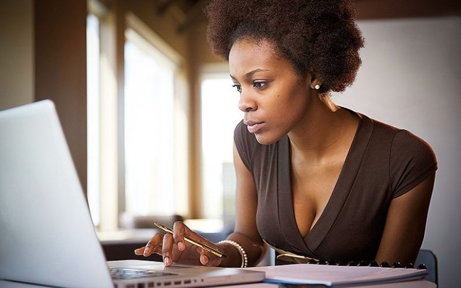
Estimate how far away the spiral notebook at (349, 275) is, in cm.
90.3
